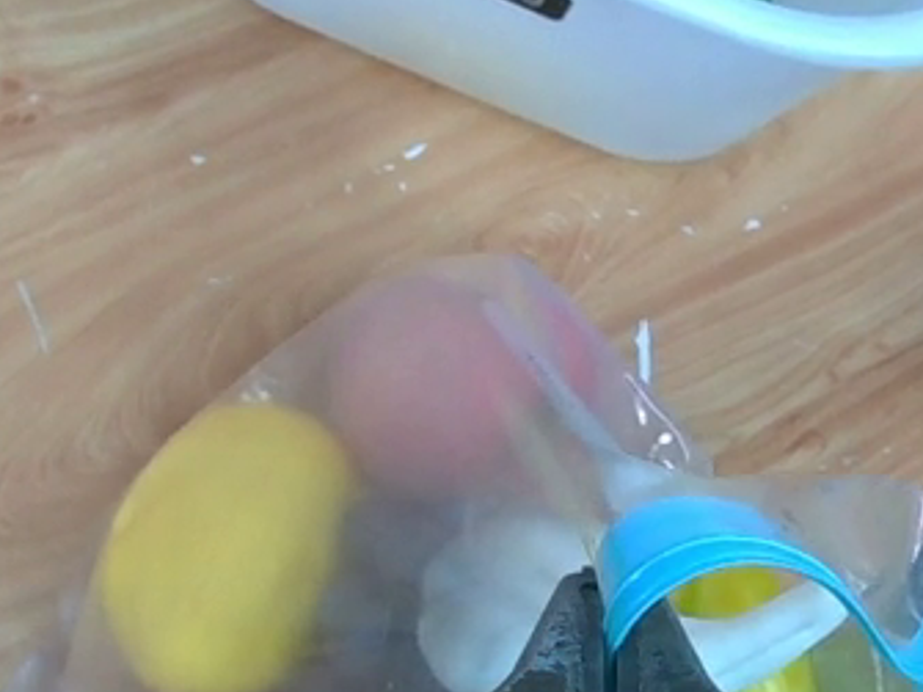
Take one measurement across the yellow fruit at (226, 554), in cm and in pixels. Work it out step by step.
Actual span: about 5.5 cm
Edges: (116, 516), (324, 589)
Span in pixels = sqrt((324 - 116)^2 + (589 - 516)^2) = 220 px
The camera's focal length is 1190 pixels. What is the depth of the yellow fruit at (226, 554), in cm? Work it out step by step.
Distance = focal length * actual span / span in pixels = 1190 * 5.5 / 220 = 29.8 cm
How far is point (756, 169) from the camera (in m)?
0.444
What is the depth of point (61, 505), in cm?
35.3
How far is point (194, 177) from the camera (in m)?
0.377
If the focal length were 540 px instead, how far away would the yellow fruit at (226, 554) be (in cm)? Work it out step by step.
Distance = focal length * actual span / span in pixels = 540 * 5.5 / 220 = 13.5 cm
